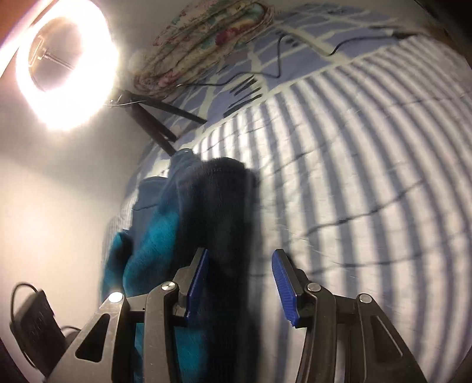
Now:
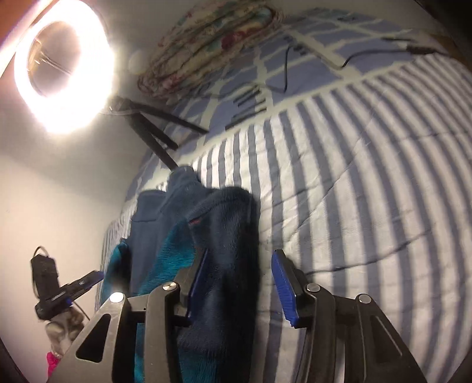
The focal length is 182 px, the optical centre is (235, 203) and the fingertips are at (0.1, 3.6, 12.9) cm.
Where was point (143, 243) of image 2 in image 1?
[144, 230]
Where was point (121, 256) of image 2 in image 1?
[122, 242]
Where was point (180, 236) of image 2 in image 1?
[177, 208]
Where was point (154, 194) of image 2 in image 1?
[155, 181]
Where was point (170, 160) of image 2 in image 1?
[171, 148]
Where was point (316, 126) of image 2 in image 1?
[309, 102]
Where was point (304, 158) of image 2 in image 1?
[300, 128]
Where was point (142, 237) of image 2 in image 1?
[143, 225]
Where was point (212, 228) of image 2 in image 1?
[208, 196]
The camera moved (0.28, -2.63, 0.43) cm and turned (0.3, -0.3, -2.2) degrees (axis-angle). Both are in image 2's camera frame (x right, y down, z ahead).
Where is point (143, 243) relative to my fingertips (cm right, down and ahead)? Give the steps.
Match in image 1: (144, 230)
Lens distortion: too large to triangulate
Estimated depth ≈ 23.1 cm
Right of the camera ≈ -13.1 cm
Down from the camera ≈ 5.8 cm
Offset = (right, down, depth) - fingertips = (-13.1, 5.8, 23.1) - (0.1, 3.6, 12.9) = (-13.2, 2.2, 10.2) cm
Between the fingers? no
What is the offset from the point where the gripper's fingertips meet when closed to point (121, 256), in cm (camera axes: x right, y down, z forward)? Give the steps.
Match in image 1: (122, 242)
Lens distortion: too large to triangulate
Estimated depth ≈ 23.5 cm
Right of the camera ≈ -17.8 cm
Down from the camera ≈ 8.4 cm
Offset = (right, down, depth) - fingertips = (-17.8, 8.4, 23.5) - (0.1, 3.6, 12.9) = (-17.9, 4.8, 10.6) cm
Between the fingers? no
